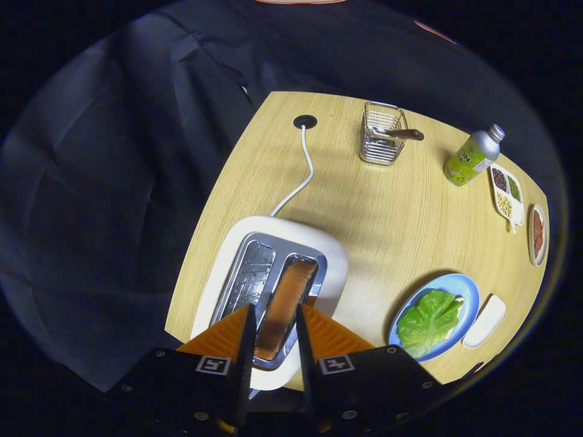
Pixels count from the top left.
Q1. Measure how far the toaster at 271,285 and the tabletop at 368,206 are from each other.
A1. 25.4cm

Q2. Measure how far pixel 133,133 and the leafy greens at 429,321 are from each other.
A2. 92.2cm

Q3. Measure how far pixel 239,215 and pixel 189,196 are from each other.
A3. 51.2cm

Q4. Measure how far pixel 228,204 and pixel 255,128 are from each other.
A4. 25.0cm

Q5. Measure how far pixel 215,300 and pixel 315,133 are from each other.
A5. 42.8cm

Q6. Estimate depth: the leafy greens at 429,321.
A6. 23.4cm

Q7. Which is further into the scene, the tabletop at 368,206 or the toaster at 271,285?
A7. the tabletop

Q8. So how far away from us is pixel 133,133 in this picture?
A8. 42.7cm

